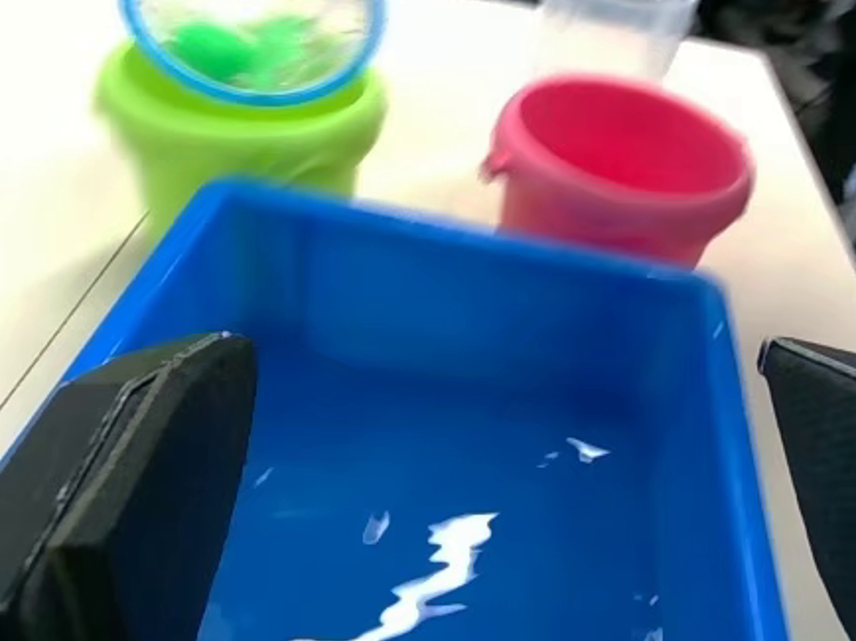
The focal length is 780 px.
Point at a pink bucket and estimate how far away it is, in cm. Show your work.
Location: (574, 188)
Endpoints: (495, 140), (750, 193)
Apparent span = sqrt((750 - 495)**2 + (193 - 140)**2) = 260 px
Physical span ~ 10.7 cm
Depth = focal length * physical span / apparent span = 780 * 10.7 / 260 = 32.1 cm
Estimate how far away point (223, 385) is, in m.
0.085
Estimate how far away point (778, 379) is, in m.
0.099
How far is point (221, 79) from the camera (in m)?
0.286
